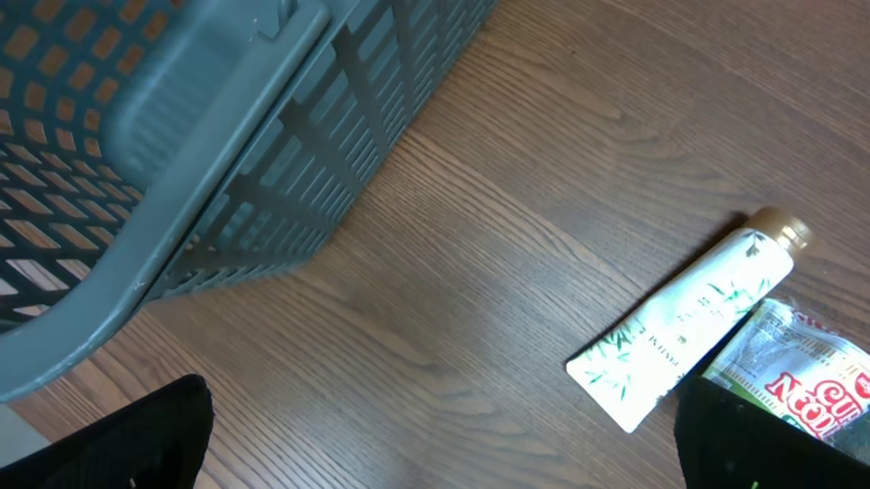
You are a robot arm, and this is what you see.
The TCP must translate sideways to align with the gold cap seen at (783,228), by 272 millimetres right.
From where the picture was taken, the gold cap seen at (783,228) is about 343 millimetres away.
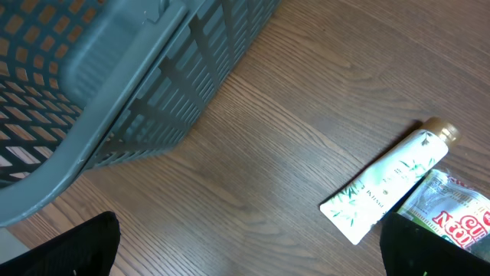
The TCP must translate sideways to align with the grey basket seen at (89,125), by 84 millimetres left.
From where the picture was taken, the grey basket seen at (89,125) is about 134 millimetres away.
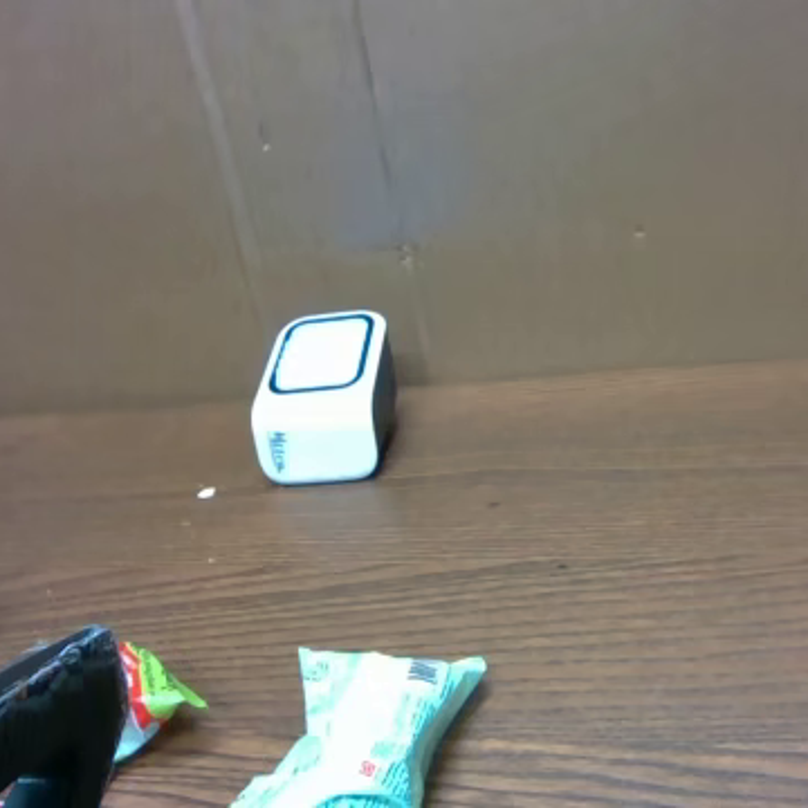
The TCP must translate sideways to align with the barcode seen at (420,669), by 22 millimetres left.
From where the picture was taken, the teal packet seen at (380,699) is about 288 millimetres away.
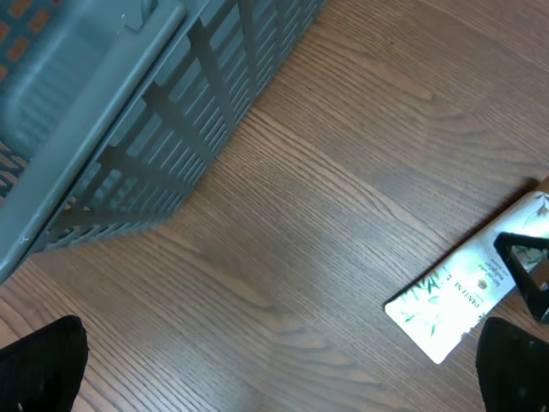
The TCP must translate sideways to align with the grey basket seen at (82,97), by 73 millimetres left.
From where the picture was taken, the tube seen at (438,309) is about 359 millimetres away.
